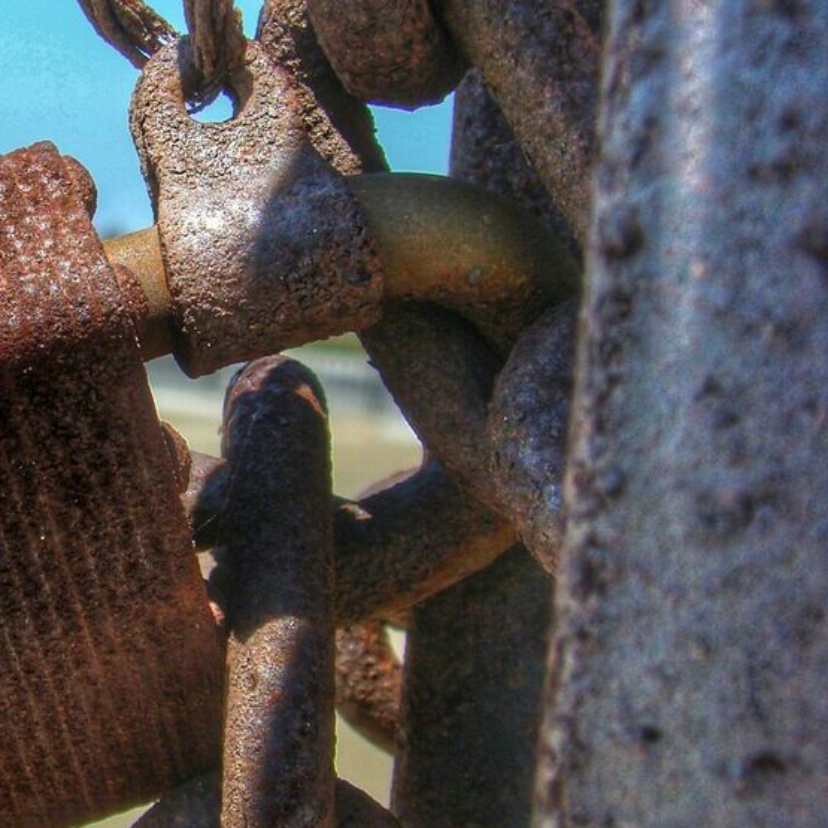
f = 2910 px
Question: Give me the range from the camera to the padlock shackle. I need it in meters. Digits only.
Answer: 0.195

